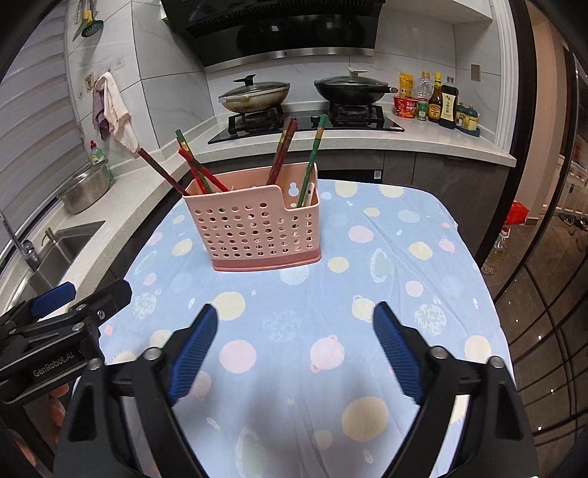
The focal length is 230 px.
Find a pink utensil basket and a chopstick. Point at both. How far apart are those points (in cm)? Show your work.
Pink utensil basket: at (250, 228), depth ≈ 31.1 cm
Chopstick: at (142, 152), depth ≈ 21.0 cm
Gap across the image ≈ 15.0 cm
Depth gap = 31.1 - 21.0 = 10.1 cm
Distance = √(gap across the image² + depth gap²) = √(15.0² + 10.1²) = 18.1 cm
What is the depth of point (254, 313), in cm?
30.6
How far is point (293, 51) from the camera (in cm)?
81.8
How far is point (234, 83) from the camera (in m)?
0.997
